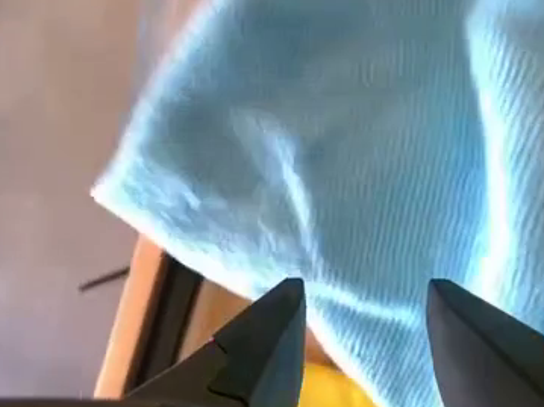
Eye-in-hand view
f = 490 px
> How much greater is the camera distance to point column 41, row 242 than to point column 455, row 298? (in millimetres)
1271 mm
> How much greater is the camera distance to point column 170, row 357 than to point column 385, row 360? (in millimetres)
124 mm
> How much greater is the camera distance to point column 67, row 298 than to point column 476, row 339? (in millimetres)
1266 mm
